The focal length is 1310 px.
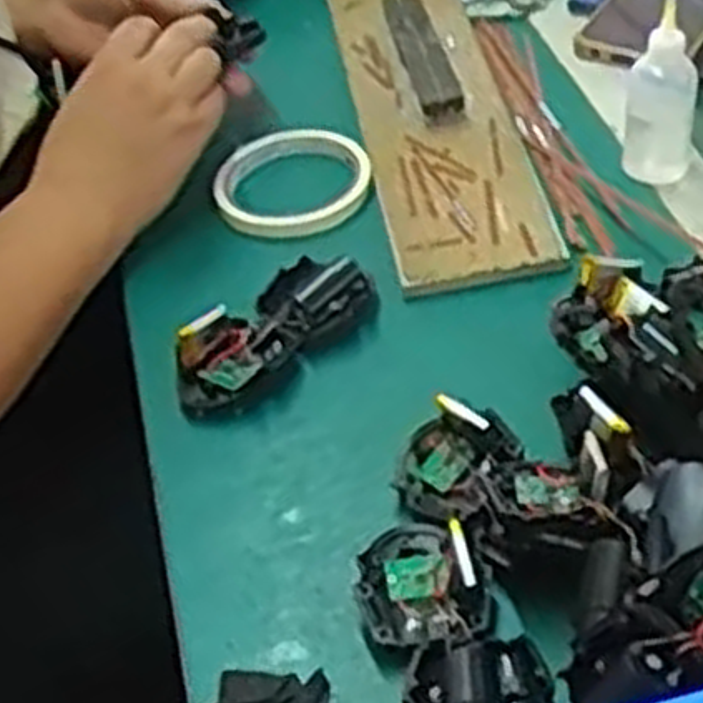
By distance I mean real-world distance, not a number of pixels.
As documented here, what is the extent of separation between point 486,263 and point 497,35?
9.90 inches

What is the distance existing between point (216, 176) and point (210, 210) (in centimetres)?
2.5

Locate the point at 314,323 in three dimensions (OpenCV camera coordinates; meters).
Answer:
(-0.018, -0.015, 0.666)

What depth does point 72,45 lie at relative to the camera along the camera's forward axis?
859 millimetres

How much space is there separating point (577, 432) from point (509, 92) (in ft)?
1.071

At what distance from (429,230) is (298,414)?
14.2 cm

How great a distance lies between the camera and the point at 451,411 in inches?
22.39

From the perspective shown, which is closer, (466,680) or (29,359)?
(466,680)

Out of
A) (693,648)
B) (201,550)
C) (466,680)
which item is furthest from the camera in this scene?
(201,550)

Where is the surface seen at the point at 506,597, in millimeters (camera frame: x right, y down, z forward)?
(63, 100, 535)

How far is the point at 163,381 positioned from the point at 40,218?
0.393 ft

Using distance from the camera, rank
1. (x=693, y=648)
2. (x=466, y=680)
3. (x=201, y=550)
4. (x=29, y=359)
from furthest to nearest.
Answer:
(x=29, y=359)
(x=201, y=550)
(x=466, y=680)
(x=693, y=648)

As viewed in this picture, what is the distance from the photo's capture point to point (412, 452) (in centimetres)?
59.2

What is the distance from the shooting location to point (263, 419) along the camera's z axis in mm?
635

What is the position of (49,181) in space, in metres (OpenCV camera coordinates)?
(-0.159, -0.089, 0.691)

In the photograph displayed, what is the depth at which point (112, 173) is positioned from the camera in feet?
2.303

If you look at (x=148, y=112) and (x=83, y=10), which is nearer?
(x=148, y=112)

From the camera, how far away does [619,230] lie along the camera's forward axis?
724mm

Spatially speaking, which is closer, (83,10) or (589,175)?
(589,175)

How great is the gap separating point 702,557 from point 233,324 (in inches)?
11.38

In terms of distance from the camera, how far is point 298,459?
2.014ft

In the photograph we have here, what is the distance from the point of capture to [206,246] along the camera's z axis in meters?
0.715

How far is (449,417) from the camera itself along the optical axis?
575 mm
